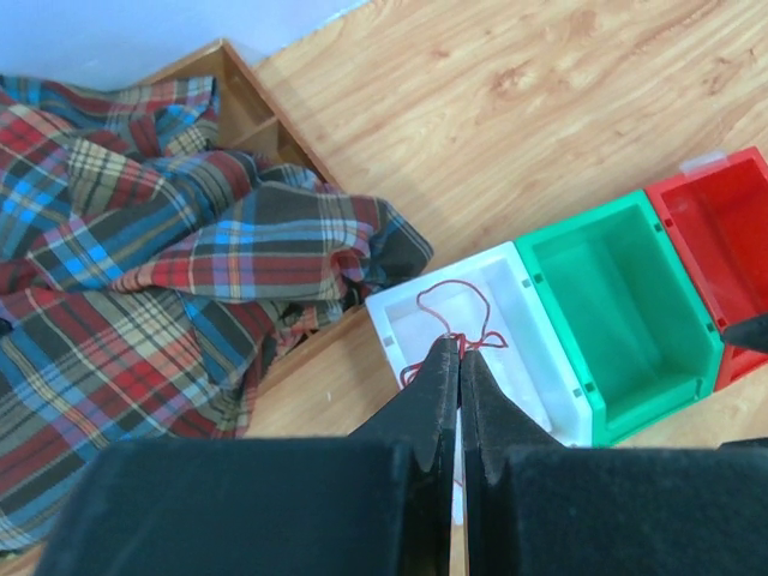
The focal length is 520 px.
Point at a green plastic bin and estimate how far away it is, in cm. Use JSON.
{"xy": [639, 336], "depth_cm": 47.5}
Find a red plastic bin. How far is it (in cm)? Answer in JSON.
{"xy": [755, 267], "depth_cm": 49.0}
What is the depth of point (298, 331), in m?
0.373
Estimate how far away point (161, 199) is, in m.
0.294
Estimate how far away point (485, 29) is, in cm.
52.9
